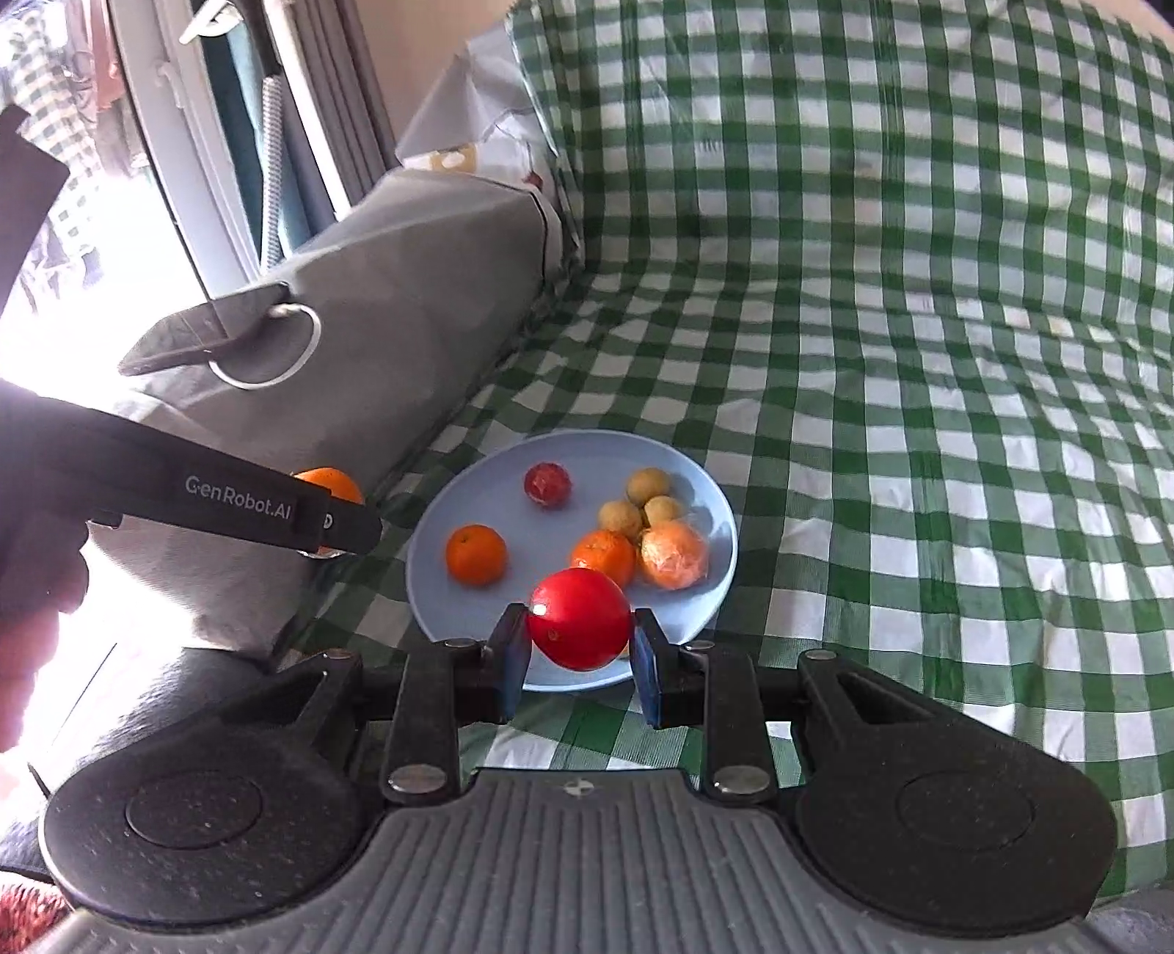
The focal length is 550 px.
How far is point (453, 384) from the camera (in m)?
0.44
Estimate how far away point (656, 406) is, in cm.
42.6
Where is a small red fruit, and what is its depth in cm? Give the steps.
Position in the image: (579, 620)
Endpoints: (580, 567), (580, 671)
Size in pixels = 671 - 567 = 104 px
True size ≈ 2.6 cm
Distance from the camera = focal length * true size / size in pixels = 550 * 2.6 / 104 = 13.8 cm
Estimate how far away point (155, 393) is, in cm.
27.4
